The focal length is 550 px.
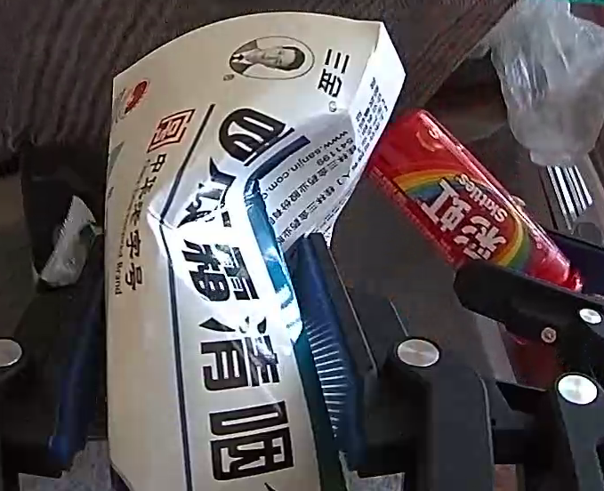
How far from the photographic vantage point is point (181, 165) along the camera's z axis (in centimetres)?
8.4

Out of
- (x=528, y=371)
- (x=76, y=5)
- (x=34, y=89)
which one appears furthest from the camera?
(x=528, y=371)

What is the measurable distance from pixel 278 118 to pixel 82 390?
56mm

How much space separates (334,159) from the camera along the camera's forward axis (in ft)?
0.33

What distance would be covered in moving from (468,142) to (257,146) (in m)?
0.74

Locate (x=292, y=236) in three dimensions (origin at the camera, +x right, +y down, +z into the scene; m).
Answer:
(-0.002, -0.002, 0.102)

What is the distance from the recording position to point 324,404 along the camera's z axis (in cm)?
8.9

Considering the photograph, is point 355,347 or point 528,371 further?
point 528,371

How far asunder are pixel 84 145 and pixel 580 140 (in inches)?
15.23

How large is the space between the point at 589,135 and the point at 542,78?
0.08 m

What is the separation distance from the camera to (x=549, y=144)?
1.488 feet

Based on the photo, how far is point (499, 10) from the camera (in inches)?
12.66

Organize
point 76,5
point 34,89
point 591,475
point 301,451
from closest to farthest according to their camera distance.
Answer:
point 591,475 → point 301,451 → point 76,5 → point 34,89

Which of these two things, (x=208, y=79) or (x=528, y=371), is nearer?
(x=208, y=79)

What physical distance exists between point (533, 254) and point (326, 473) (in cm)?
12.2

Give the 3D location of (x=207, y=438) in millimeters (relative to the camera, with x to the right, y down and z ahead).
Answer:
(-13, 30, 79)

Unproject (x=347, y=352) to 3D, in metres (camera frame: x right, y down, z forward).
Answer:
(0.008, 0.018, 0.089)

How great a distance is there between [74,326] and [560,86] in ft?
1.53

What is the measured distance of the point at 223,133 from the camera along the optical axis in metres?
0.09

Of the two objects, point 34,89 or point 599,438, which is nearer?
point 599,438

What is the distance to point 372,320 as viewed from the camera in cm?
9.7

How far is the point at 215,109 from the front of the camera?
90 millimetres

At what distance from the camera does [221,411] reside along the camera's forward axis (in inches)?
3.20
